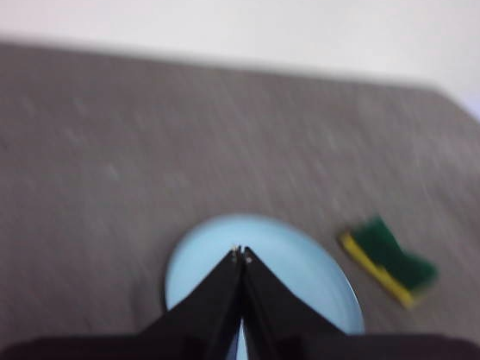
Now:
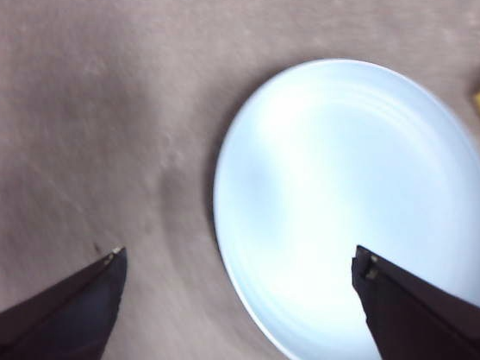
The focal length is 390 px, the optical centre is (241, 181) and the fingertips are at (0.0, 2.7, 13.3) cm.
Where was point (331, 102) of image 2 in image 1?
[241, 238]
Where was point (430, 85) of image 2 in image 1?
[308, 232]
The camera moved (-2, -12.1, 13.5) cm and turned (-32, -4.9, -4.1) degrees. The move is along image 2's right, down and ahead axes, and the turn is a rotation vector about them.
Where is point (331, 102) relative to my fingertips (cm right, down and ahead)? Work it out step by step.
In image 1: (241, 238)
Lens distortion: small
With the camera's turn undone = (241, 238) rotated by (32, 4.9, 4.1) degrees = (281, 11)
Shift in y = 11 − 102 = -91 px
Pixels from centre = 11 − 181 = -170 px
Depth = (focal length × move down − pixels from centre × move ahead) ÷ shift = (390 × (-12.1) − (-170) × 13.5) ÷ (-91) = (-4719 − (-2295)) ÷ (-91) = -2424 ÷ (-91) = 26.6 cm
Right of the camera = (x − centre x) × depth ÷ focal length = (331 − 241) × 26.6 ÷ 390 = 6.1 cm
Down from the camera = (y − centre y) × depth ÷ focal length = (102 − 181) × 26.6 ÷ 390 = -5.4 cm
Offset = (right, down, depth) − fingertips = (6.1, -5.4, 26.6) − (0.0, 2.7, 13.3) = (6.1, -8.1, 13.3) cm
If I closed now, would that point be between the fingertips? no
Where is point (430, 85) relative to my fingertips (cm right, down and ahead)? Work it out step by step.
In image 1: (308, 232)
Lens distortion: small
With the camera's turn undone = (308, 232) rotated by (32, 4.9, 4.1) degrees = (356, 9)
Shift in y = 9 − 85 = -76 px
Pixels from centre = 9 − 181 = -172 px
Depth = (focal length × move down − pixels from centre × move ahead) ÷ shift = (390 × (-12.1) − (-172) × 13.5) ÷ (-76) = (-4719 − (-2322)) ÷ (-76) = -2397 ÷ (-76) = 31.5 cm
Right of the camera = (x − centre x) × depth ÷ focal length = (430 − 241) × 31.5 ÷ 390 = 15.3 cm
Down from the camera = (y − centre y) × depth ÷ focal length = (85 − 181) × 31.5 ÷ 390 = -7.8 cm
Offset = (right, down, depth) − fingertips = (15.3, -7.8, 31.5) − (0.0, 2.7, 13.3) = (15.3, -10.5, 18.2) cm
If I closed now, would that point be between the fingertips? no
